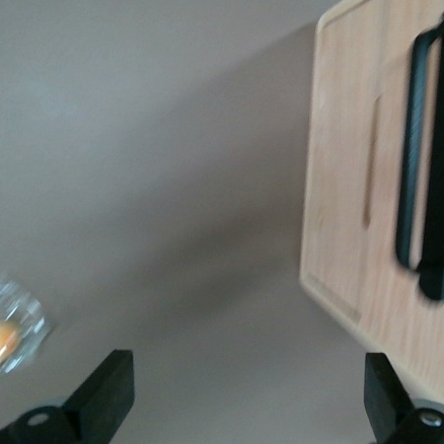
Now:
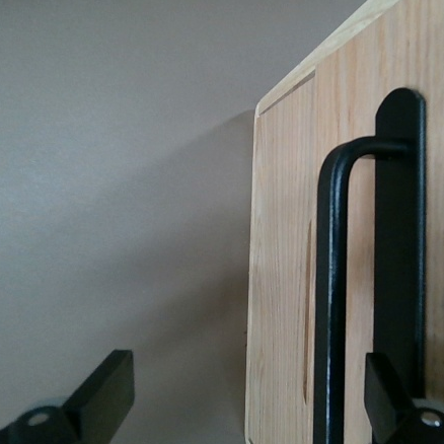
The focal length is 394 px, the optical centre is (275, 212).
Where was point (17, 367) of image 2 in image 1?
[141, 210]
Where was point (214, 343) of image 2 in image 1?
[278, 205]
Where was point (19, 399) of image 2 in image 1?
[143, 233]
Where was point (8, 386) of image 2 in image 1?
[136, 223]
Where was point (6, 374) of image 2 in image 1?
[134, 214]
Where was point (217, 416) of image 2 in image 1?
[279, 259]
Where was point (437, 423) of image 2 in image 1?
on the gripper
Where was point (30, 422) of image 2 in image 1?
on the gripper
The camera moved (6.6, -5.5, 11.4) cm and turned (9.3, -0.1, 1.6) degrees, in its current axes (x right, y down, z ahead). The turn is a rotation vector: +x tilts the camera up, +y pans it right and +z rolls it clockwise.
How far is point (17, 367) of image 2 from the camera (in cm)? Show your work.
Same point in image 1: (141, 210)
Lens distortion: small
With the camera's turn undone = (141, 210) rotated by (-9.3, 0.1, -1.6) degrees = (141, 278)
Shift in x = 141 − 17 = 124 px
Pixels from centre = 141 − 275 = -134 px
Depth = (focal length × move right − pixels from centre × move ahead) ÷ shift = (394 × 6.6 − (-134) × 11.4) ÷ 124 = (2600.4 − (-1527.6)) ÷ 124 = 4128 ÷ 124 = 33.3 cm
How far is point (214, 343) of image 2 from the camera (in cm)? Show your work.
Same point in image 1: (278, 205)
Lens distortion: small
With the camera's turn undone = (278, 205) rotated by (-9.3, 0.1, -1.6) degrees = (279, 269)
Shift in y = 269 − 343 = -74 px
Pixels from centre = 269 − 212 = 57 px
Depth = (focal length × move down − pixels from centre × move ahead) ÷ shift = (394 × (-5.5) − 57 × 11.4) ÷ (-74) = (-2167 − 649.8) ÷ (-74) = -2816.8 ÷ (-74) = 38.1 cm
